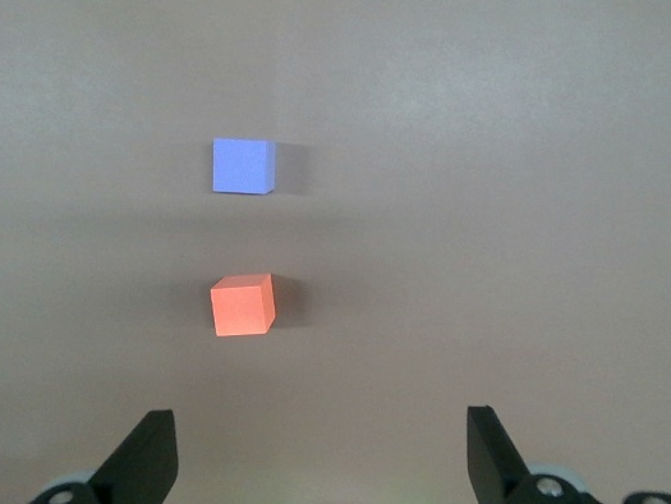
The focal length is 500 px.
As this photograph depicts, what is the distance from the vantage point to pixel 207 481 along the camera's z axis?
73.4 cm

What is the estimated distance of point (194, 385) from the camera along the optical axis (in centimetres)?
69.9

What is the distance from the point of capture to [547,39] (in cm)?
55.6

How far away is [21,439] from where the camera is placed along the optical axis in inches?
29.21

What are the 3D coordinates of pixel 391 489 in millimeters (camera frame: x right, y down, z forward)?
(81, 339, 712)

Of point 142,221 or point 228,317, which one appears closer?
point 228,317

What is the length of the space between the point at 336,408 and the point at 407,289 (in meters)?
0.196

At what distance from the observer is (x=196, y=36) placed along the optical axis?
1.932 feet

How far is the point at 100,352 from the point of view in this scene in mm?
698

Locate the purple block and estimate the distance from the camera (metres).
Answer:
(246, 165), 0.557 metres

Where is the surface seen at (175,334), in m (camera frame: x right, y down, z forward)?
(-0.216, 0.111, 0.683)

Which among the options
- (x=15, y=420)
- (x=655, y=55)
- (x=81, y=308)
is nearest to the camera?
(x=655, y=55)

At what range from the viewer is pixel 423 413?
680 millimetres

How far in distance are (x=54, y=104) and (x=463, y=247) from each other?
0.545 meters

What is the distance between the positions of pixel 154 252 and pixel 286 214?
0.608 feet

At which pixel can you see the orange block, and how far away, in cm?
(243,303), 59.9 cm

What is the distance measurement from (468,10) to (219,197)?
37.6cm

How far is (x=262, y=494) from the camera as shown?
0.732 m

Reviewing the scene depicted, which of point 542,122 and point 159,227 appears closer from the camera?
point 542,122
